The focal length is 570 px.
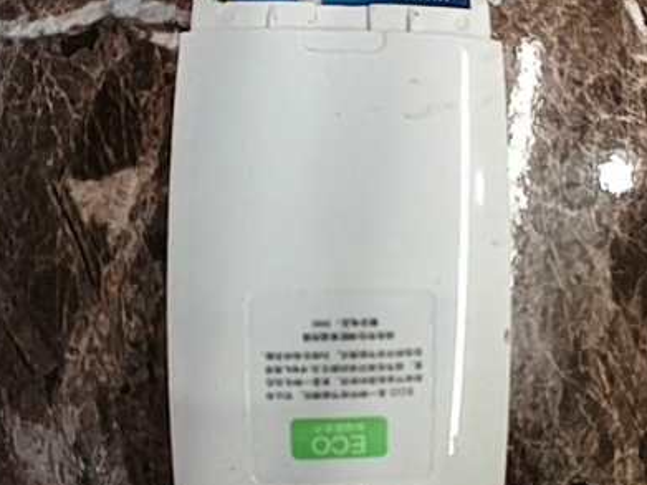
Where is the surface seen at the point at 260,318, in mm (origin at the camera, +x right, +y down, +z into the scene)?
(-9, 11, 85)

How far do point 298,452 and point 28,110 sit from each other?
0.08m

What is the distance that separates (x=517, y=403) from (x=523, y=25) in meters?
0.07

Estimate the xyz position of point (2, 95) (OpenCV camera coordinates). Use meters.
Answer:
(-0.067, -0.030, 0.103)

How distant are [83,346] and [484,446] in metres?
0.07

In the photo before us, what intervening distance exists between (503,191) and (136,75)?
71 millimetres

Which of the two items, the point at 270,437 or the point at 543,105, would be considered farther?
the point at 543,105

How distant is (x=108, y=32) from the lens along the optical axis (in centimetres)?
10.3

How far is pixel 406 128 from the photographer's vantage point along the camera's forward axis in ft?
0.28

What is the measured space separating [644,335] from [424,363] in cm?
5.4

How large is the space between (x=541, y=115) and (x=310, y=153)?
5.0cm

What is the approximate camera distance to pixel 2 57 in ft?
0.34

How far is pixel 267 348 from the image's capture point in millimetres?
84

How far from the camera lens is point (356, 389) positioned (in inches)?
3.31

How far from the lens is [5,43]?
103 mm

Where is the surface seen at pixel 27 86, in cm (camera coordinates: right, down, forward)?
(-6.1, -3.1, 10.3)

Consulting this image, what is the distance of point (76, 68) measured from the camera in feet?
0.34

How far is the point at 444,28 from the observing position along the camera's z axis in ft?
0.29

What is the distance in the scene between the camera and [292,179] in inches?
3.37
